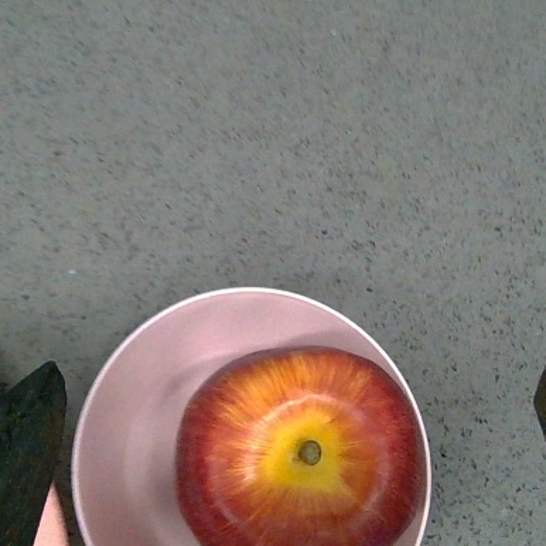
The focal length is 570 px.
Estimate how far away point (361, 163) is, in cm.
34.3
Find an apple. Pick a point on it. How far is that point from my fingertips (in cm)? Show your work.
Where the fingertips would meet: at (299, 382), depth ~ 10.2 cm
Apple: at (301, 440), depth ~ 18.0 cm
Ahead = object depth - fingertip depth = 18.0 - 10.2 = 7.8 cm
Right of the fingertips ~ 0.9 cm
Down from the fingertips ~ 3.3 cm
Distance = sqrt(ahead**2 + right**2 + down**2) = sqrt(7.8**2 + 0.9**2 + 3.3**2) = 8.5 cm
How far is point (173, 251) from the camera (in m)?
0.300
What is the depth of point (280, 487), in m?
0.174
